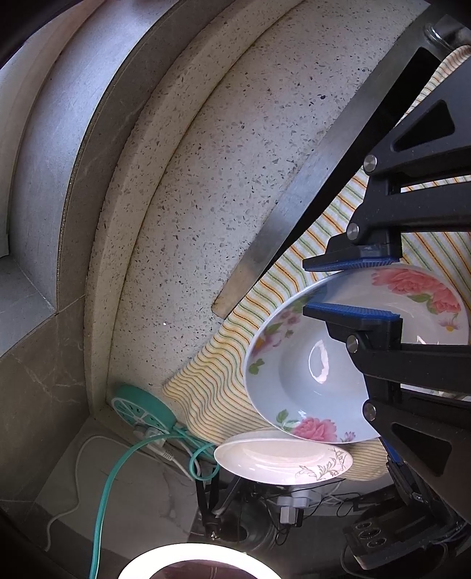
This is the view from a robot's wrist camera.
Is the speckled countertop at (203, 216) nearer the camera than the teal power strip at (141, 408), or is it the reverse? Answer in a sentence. The closer one is the speckled countertop.
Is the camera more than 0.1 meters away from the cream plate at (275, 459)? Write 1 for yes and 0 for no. 1
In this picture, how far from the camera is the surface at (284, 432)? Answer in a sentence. It's 0.192 meters away.
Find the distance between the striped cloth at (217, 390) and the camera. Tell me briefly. Roughly 0.230 meters from the viewpoint.
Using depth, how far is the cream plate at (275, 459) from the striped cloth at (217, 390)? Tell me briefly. roughly 0.154 meters
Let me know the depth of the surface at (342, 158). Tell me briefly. Approximately 0.134 meters.
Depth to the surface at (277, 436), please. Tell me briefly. Around 0.186 meters.
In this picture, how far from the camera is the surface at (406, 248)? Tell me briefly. Approximately 0.124 meters.
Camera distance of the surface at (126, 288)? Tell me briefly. About 0.217 meters from the camera.
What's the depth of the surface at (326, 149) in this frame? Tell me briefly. Maybe 0.133 meters.
